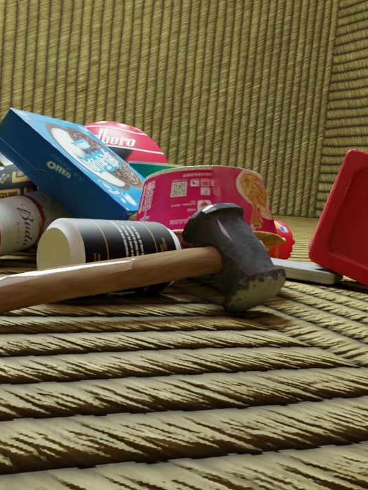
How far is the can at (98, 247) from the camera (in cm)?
58.7
